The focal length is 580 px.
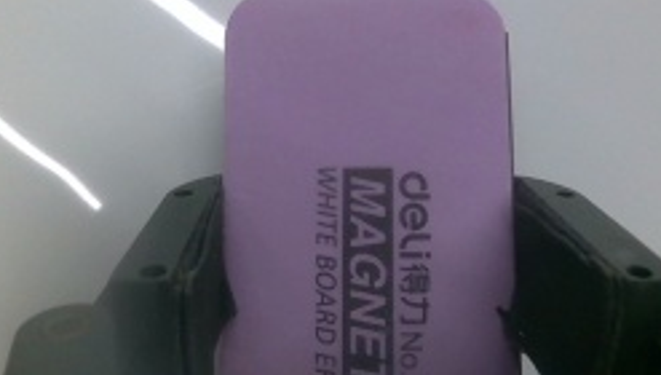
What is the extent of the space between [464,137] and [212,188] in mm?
39

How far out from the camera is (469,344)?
8.7cm

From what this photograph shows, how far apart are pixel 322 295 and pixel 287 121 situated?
0.087 feet

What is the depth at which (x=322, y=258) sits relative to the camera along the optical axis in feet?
0.28

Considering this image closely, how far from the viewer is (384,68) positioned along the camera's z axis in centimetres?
8.8

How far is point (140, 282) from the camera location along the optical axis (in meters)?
0.07

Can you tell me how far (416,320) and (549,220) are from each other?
0.02m

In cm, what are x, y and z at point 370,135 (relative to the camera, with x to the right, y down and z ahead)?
(0.6, -0.8, 8.7)

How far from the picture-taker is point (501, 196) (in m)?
0.09

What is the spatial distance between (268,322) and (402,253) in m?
0.02

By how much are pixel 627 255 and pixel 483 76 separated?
0.03 meters

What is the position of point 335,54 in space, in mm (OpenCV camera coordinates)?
(1, -20, 88)

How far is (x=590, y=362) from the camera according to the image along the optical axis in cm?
7.2

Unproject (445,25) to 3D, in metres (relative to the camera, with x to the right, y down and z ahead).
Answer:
(0.017, -0.025, 0.089)

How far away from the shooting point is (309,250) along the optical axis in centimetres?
8.7

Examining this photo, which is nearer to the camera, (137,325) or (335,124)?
(137,325)

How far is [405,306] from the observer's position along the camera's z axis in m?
0.09

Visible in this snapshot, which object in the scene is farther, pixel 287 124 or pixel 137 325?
pixel 287 124

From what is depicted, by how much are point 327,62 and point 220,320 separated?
4.1cm

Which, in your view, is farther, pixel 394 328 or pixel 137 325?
pixel 394 328

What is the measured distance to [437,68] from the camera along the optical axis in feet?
0.29
